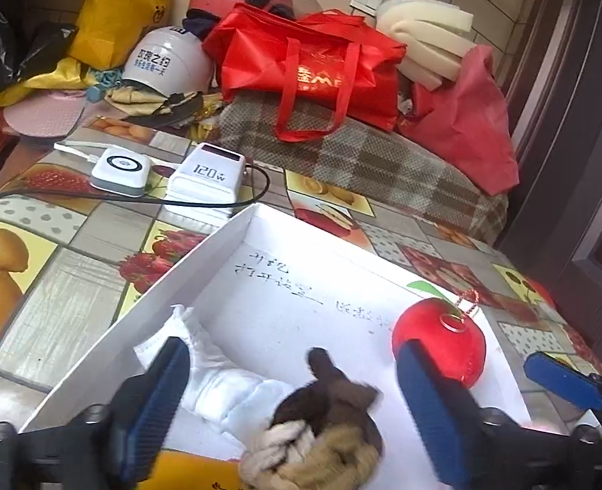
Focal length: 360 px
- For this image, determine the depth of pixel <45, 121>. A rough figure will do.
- The camera is 56 centimetres from pixel <45, 121>.
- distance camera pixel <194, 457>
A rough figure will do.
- Looks like 11 centimetres.
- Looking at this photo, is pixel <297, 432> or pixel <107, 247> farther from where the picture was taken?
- Pixel <107, 247> is further away.
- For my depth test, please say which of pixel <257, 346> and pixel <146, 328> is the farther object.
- That's pixel <257, 346>.
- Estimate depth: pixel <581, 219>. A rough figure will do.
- Close to 79 centimetres.
